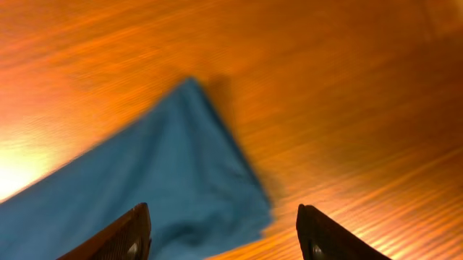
Input: Along the direction of approach, how far does the blue fabric near (169, 165) lie ahead of the tips? Answer in mm. Answer in JSON.
Output: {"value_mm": 126}
Input: The blue fabric near (169, 165) right of the gripper? Answer in JSON.
Output: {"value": false}
